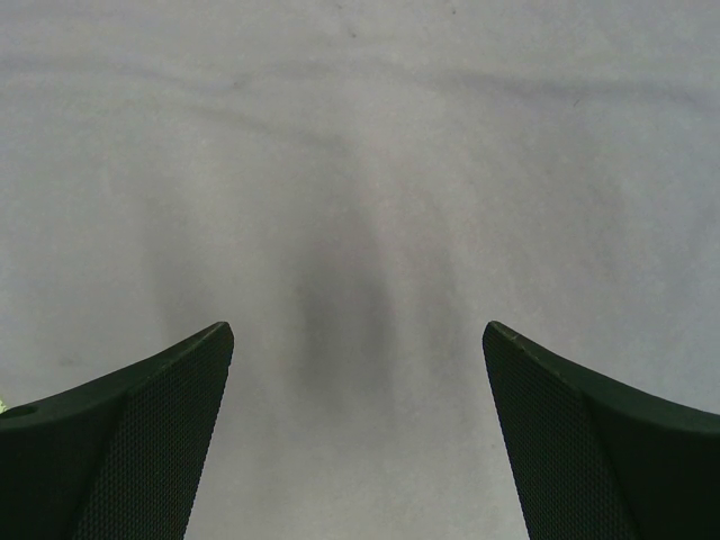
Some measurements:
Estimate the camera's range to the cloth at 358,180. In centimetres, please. 21.2
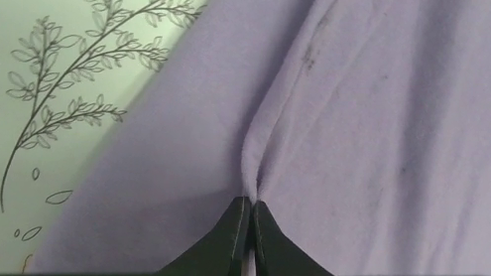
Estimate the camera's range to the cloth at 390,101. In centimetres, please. 17.2
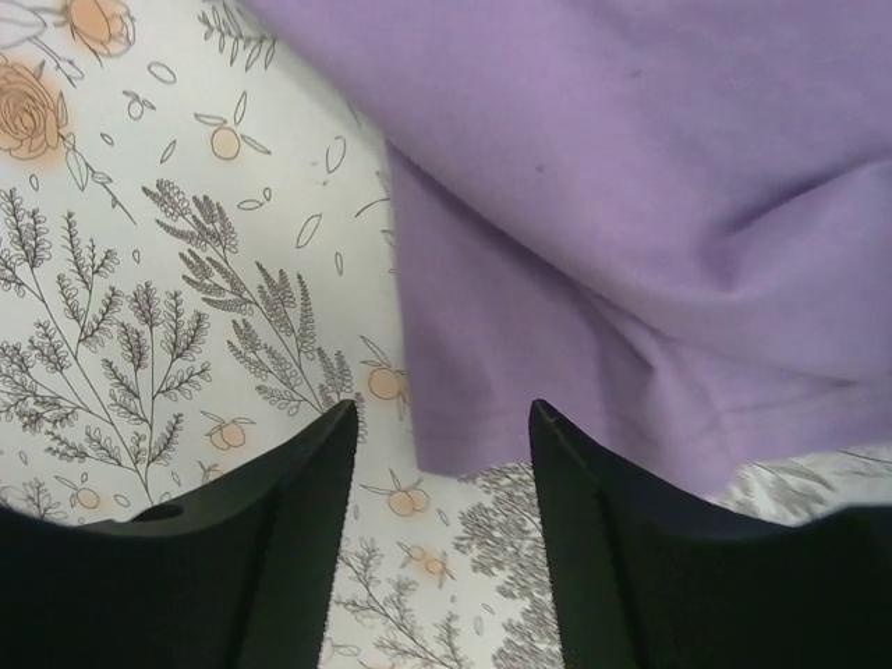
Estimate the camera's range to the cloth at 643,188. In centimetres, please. 15.8
